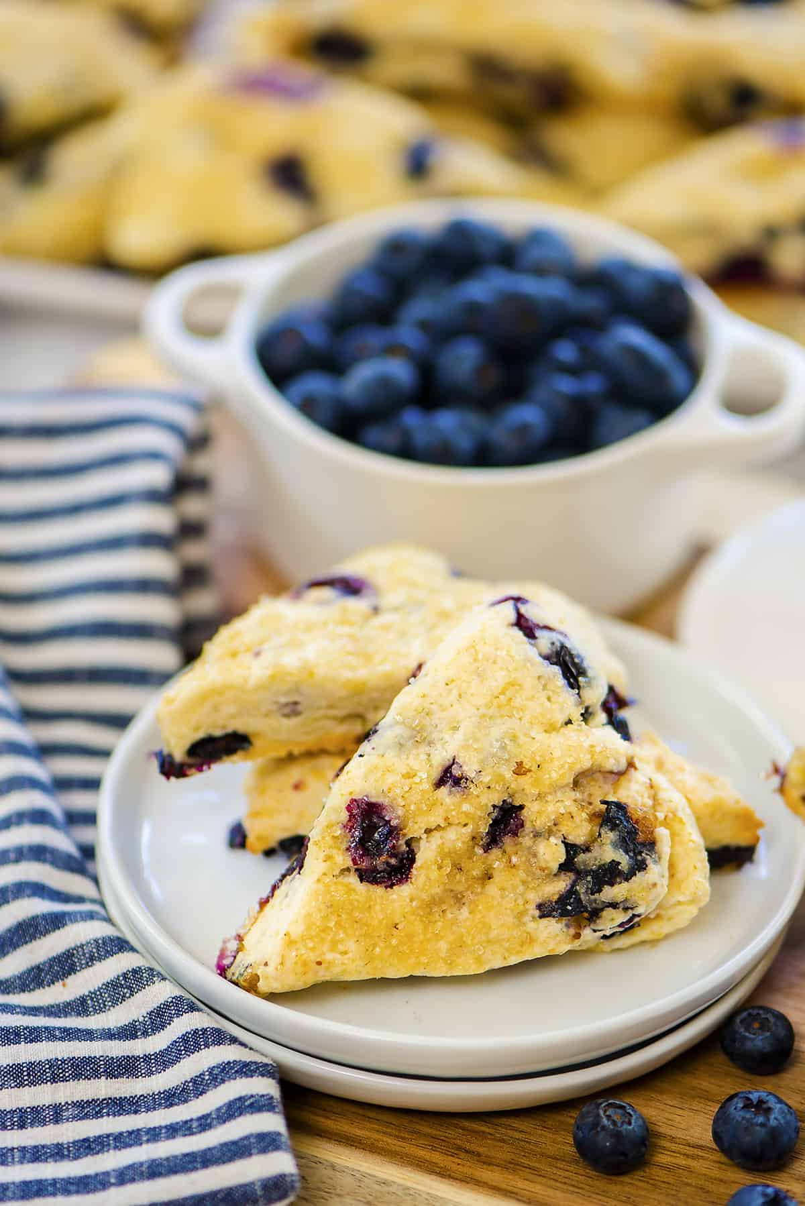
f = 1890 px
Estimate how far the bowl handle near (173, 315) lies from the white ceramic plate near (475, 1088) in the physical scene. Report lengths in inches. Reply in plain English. A string stretched from the white ceramic plate near (475, 1088) to the bowl handle near (173, 315) would measure 9.7 in.
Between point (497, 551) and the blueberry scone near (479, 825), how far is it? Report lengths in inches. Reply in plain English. The distance of the blueberry scone near (479, 825) from point (497, 551) is about 5.0 in.
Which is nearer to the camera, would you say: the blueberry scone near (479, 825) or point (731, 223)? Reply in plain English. Measured from the camera, the closer of the blueberry scone near (479, 825) and point (731, 223) is the blueberry scone near (479, 825).
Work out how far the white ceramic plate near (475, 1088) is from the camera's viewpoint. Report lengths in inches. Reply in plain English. The depth of the white ceramic plate near (475, 1088) is 14.7 in.
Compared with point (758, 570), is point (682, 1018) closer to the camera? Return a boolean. True
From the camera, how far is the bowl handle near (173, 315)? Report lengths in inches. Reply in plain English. The bowl handle near (173, 315) is at a depth of 20.7 in.
